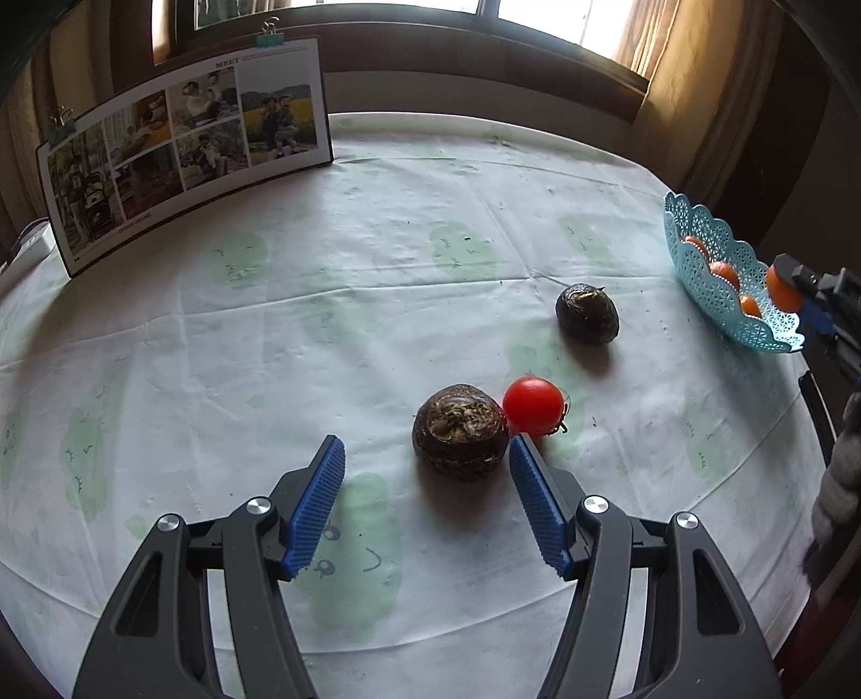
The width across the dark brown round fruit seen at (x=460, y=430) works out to 0.038 m.
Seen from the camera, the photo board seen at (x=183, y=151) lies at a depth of 0.187 m.
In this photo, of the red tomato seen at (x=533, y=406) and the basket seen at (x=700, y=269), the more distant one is the basket.
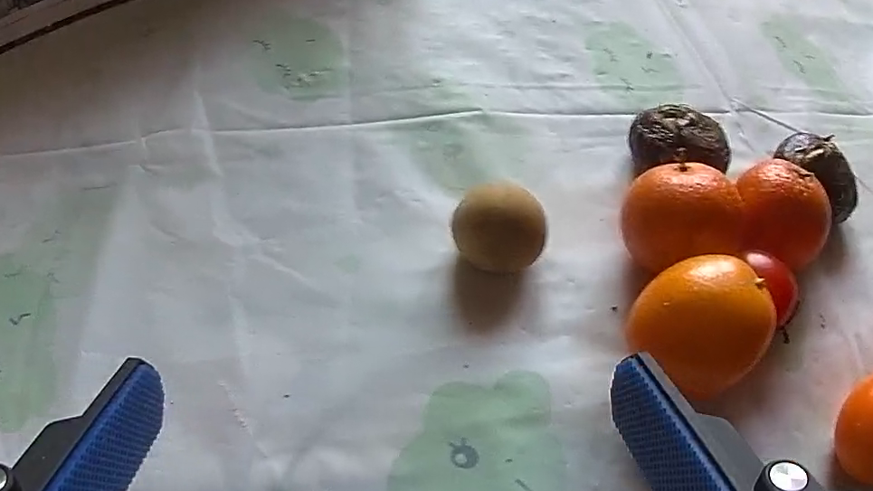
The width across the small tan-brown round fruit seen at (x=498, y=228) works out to 0.029 m.
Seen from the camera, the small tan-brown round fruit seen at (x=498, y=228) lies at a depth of 0.155 m.
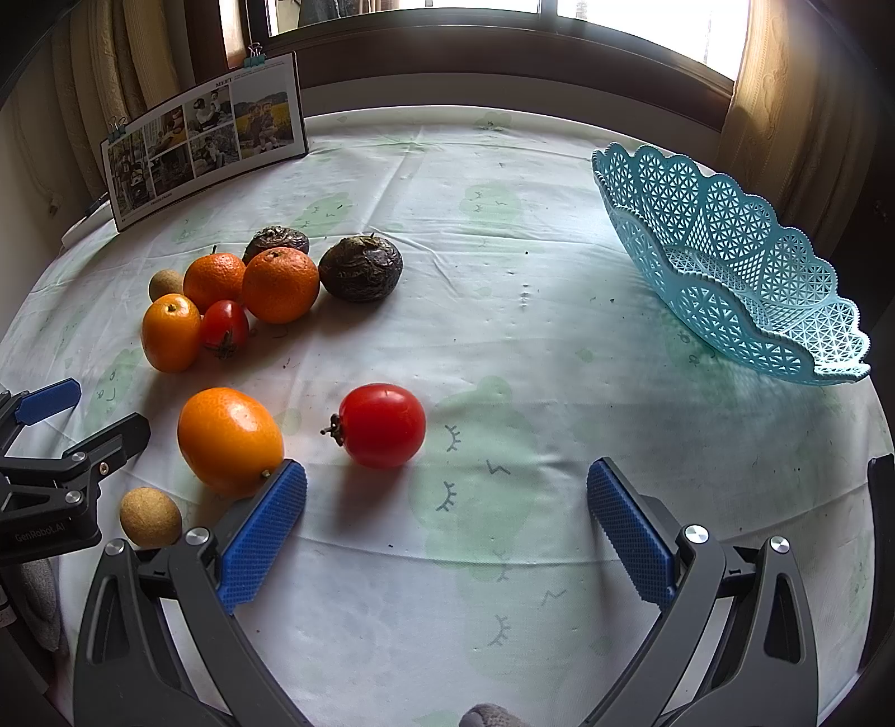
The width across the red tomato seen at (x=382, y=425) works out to 0.028 m.
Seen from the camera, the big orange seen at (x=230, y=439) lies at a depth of 0.088 m.
